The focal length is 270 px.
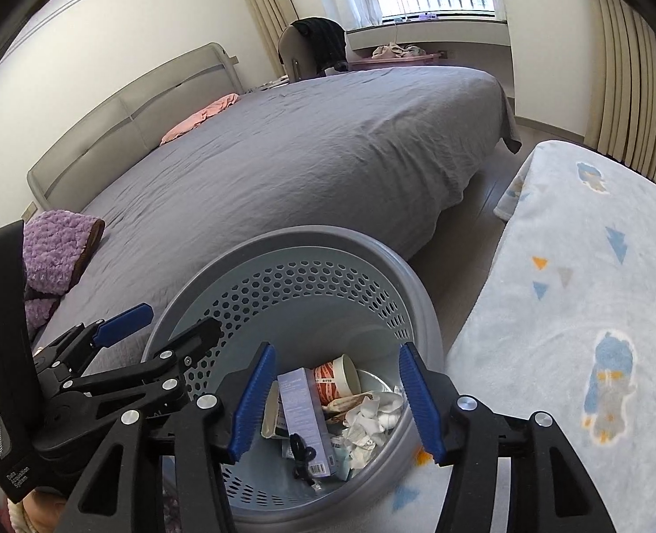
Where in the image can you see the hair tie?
(301,457)

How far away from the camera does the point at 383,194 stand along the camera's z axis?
437 millimetres

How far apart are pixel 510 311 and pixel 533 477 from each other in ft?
0.485

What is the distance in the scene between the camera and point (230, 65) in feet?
5.742

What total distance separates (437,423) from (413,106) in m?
0.567

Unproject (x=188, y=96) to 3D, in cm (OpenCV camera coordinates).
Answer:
(-109.3, -135.2, 161.6)

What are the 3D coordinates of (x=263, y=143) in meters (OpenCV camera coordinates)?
(-0.126, -0.240, 0.483)

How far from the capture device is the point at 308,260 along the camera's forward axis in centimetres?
28.3

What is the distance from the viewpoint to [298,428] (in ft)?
0.997

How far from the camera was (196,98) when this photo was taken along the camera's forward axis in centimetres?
165.9

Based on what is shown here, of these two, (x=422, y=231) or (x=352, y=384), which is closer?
(x=352, y=384)

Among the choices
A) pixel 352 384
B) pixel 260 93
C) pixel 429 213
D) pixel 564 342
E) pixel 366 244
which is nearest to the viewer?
pixel 564 342

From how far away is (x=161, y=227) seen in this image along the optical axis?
379mm

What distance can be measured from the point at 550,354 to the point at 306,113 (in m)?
0.650

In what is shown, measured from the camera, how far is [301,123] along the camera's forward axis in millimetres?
521

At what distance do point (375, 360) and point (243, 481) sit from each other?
9.41 inches

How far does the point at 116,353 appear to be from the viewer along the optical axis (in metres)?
0.242

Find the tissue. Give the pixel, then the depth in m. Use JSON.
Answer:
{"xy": [371, 421], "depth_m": 0.299}

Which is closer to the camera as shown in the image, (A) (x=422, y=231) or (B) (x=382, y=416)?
(B) (x=382, y=416)
